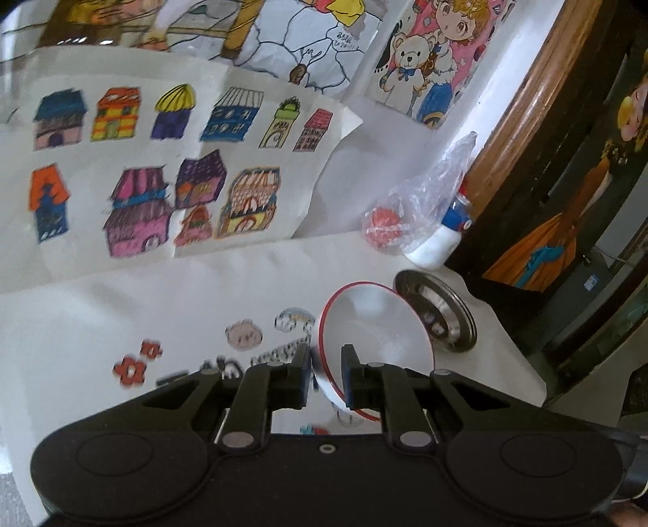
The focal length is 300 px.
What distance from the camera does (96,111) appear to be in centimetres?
16.4

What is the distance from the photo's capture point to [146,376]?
229mm

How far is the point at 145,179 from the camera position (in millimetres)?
246

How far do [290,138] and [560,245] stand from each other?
3.767ft

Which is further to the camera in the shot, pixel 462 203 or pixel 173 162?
pixel 462 203

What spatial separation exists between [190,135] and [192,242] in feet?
0.463

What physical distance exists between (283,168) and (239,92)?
12.9 centimetres

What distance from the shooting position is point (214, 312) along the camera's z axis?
31.5cm

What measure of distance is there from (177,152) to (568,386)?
2.687m

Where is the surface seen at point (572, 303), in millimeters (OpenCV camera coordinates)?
(1567, 154, 1459)

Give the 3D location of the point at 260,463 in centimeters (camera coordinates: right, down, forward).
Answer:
(-1.3, 3.7, 5.2)

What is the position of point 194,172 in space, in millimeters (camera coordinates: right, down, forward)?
(-137, -111, 280)

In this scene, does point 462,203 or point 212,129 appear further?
point 462,203

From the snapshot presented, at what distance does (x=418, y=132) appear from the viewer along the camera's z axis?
48.3cm

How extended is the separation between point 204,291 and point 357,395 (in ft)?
0.905

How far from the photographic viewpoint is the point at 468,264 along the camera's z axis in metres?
0.852

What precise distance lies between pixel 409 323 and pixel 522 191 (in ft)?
2.438

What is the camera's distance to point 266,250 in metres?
0.426

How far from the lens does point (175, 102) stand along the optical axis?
0.210 meters

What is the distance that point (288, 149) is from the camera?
347 mm

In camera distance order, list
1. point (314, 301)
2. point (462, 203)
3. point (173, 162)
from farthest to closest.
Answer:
1. point (462, 203)
2. point (314, 301)
3. point (173, 162)

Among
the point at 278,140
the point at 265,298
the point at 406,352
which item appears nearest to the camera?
the point at 406,352

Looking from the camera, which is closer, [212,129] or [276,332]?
[212,129]
